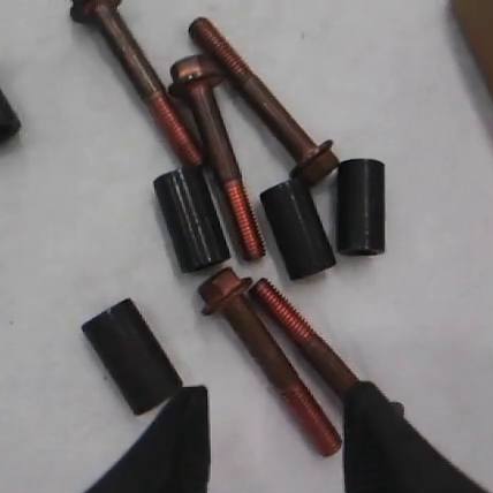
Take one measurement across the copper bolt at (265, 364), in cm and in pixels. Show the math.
Actual size ≈ 6.5 cm
Opposite edges: (215, 275), (305, 433)
Size in pixels = √((305 - 215)² + (433 - 275)²) = 182 px
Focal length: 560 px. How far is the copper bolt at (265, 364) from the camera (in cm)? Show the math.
Distance from the camera = focal length × actual size / size in pixels = 560 × 6.5 / 182 = 20.0 cm
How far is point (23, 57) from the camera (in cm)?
20.1
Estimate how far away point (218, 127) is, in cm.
20.1
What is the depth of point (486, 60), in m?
0.235
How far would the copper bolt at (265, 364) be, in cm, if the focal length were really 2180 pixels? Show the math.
Distance from the camera = focal length × actual size / size in pixels = 2180 × 6.5 / 182 = 77.9 cm
